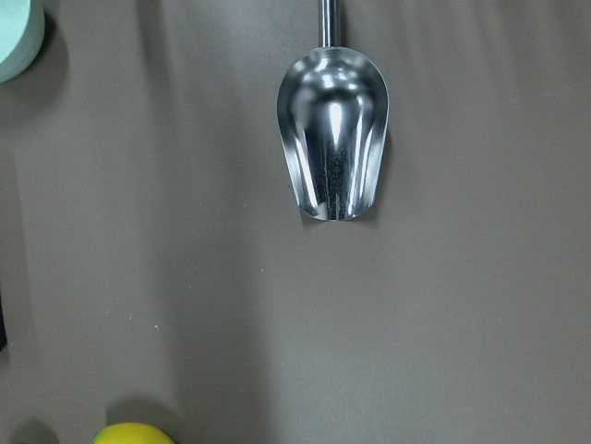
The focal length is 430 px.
**Question:** Point (175, 351) is how far from the metal scoop seen at (334, 157), in cm? Use a full sentence.
**Answer:** The straight-line distance between the metal scoop seen at (334, 157) and point (175, 351) is 23.3 cm.

**Question:** camera to the metal scoop seen at (334, 157) distance pls
Give it in cm. Use a full sentence.
**Answer:** In camera coordinates, the metal scoop seen at (334, 157) has a depth of 37.5 cm.

**Question:** Guess how far point (113, 300) is from the lens. Give it in cm. Tell me briefly.
**Answer:** Point (113, 300) has a depth from the camera of 41.1 cm.

**Question:** depth of point (242, 397)
Give it in cm. Tell me briefly.
**Answer:** The photo places point (242, 397) at a depth of 39.5 cm.

**Question:** What is the depth value of point (127, 246), in cm? Tell me briefly.
**Answer:** The depth at point (127, 246) is 41.3 cm.

